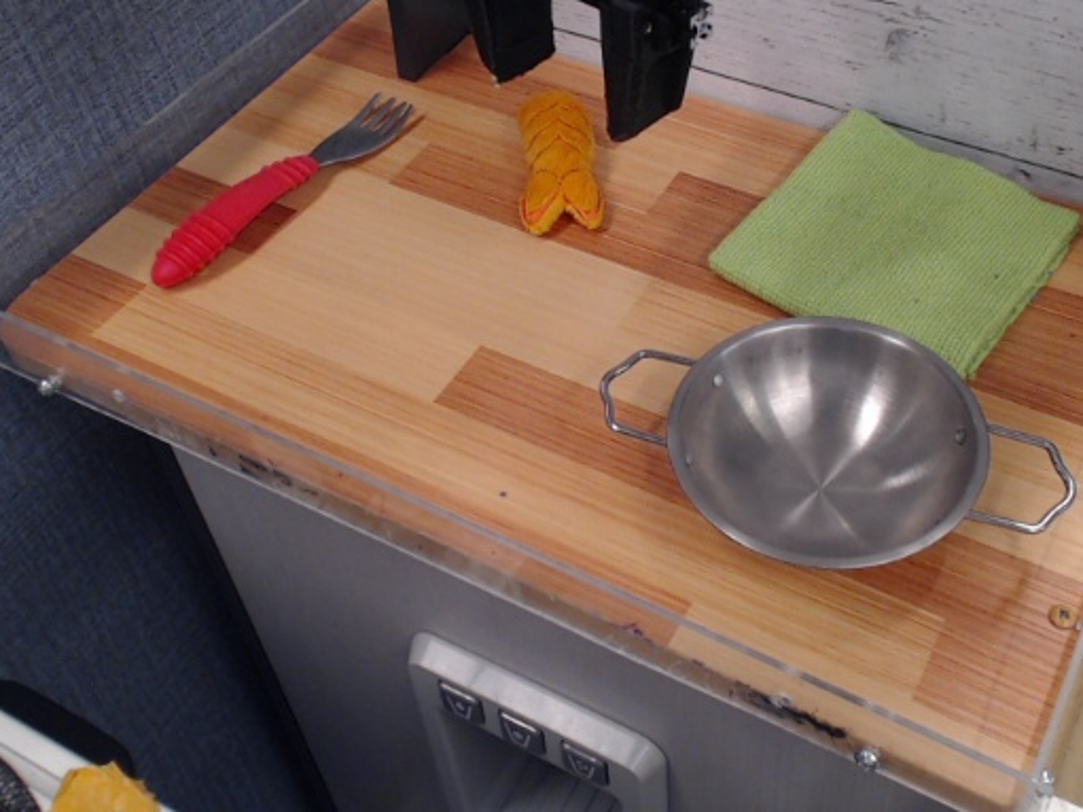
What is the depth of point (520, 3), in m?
0.41
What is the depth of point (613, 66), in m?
0.37
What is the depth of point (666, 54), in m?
0.39
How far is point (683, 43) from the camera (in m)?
0.36
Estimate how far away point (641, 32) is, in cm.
35.8
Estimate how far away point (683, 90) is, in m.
0.39
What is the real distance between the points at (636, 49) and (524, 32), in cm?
7.1
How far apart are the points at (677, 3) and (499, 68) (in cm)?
8.5
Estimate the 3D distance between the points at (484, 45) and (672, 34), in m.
0.08
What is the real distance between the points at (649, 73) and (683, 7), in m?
0.03
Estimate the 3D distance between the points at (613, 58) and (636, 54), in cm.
1.0
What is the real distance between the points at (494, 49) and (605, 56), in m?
0.06
